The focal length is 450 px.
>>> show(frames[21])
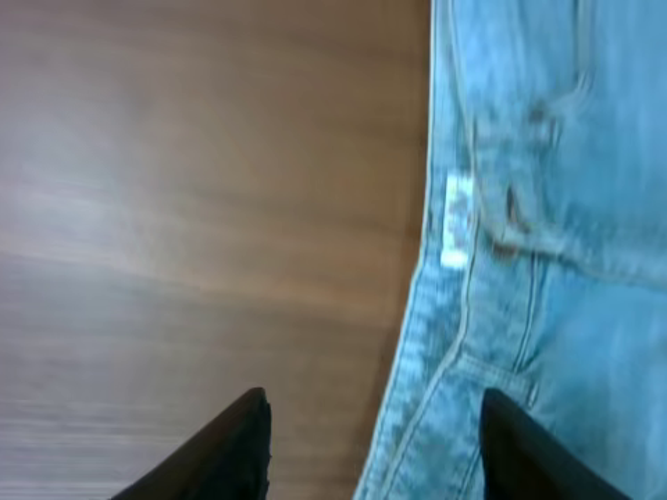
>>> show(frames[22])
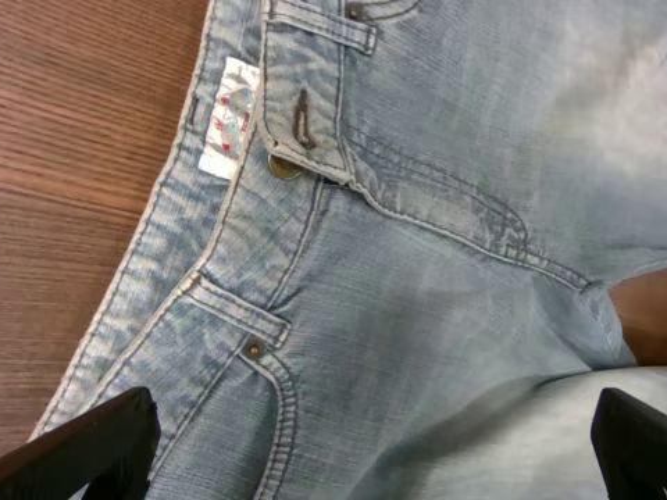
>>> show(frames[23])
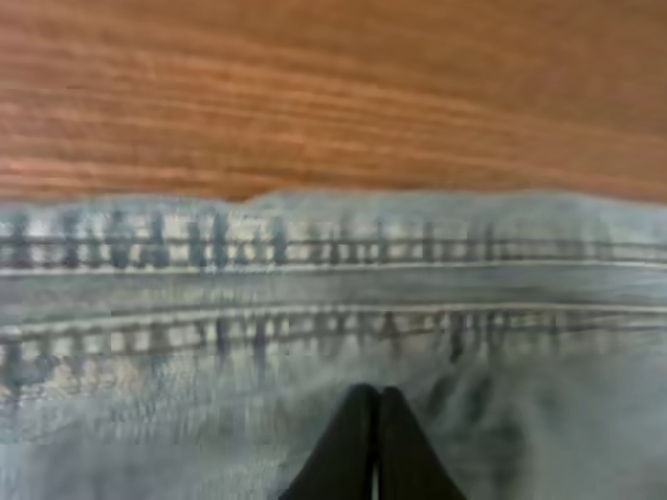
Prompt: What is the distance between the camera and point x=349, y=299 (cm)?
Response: 10.6 cm.

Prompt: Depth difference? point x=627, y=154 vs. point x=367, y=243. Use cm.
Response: 2.3 cm.

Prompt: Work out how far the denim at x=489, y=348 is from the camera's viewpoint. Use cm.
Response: 11.4 cm.

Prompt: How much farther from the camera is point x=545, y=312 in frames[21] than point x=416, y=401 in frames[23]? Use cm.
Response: 13.7 cm.

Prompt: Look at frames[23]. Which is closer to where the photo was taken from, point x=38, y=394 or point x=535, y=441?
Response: Point x=38, y=394.

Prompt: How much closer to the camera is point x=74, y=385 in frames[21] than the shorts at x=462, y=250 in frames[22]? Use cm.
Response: 4.2 cm.

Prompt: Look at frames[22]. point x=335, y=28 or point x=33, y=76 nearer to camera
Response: Point x=33, y=76.

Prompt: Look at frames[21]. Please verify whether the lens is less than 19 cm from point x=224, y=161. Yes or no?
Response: No.

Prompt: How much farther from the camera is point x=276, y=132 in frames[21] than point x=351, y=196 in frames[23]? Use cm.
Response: 13.5 cm.

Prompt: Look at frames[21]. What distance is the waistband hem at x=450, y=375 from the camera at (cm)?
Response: 23.5 cm.

